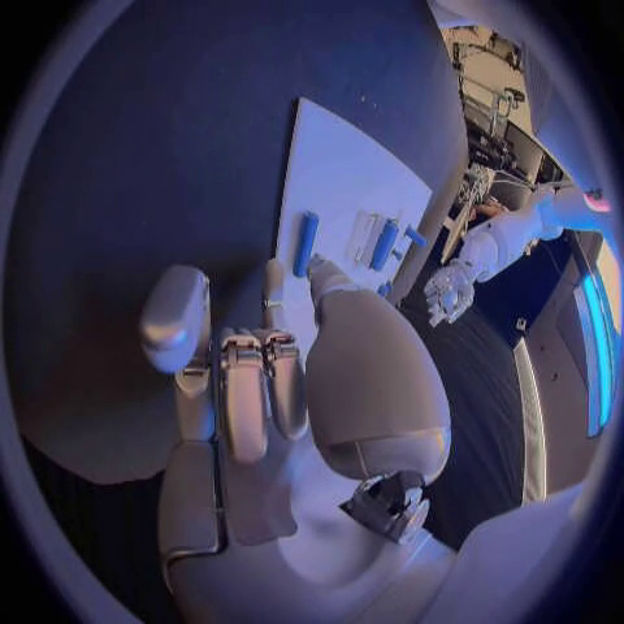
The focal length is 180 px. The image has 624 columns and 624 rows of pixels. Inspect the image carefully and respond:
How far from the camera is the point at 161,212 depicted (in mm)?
74

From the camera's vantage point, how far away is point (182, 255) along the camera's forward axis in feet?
0.319

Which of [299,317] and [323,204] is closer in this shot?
[323,204]

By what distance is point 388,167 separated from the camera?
180 millimetres

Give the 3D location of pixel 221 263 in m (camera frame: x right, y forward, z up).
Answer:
(-0.066, 0.121, 0.029)

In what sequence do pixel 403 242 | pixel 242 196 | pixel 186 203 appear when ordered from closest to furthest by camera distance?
pixel 186 203
pixel 242 196
pixel 403 242

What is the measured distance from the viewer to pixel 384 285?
380 mm

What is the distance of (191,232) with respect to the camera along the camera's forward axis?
0.094 m

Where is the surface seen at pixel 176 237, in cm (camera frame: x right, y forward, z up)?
(-8.4, 8.8, 3.7)

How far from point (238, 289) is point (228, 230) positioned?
0.045 metres

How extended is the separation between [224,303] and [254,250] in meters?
0.046

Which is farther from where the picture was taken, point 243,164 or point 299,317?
point 299,317

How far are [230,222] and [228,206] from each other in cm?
1.0

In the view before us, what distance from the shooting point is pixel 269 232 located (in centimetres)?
13.6

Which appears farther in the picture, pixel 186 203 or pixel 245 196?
pixel 245 196

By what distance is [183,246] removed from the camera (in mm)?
95

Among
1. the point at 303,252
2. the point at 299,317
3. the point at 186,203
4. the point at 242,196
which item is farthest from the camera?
the point at 299,317

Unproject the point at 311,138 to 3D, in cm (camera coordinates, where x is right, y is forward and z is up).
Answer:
(0.2, 10.7, 10.4)

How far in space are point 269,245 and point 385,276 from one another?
30.8cm

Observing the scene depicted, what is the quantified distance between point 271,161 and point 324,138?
1.89 inches

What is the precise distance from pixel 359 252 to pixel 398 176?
112mm

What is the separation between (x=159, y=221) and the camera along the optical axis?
0.076 meters

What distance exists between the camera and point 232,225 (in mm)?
111
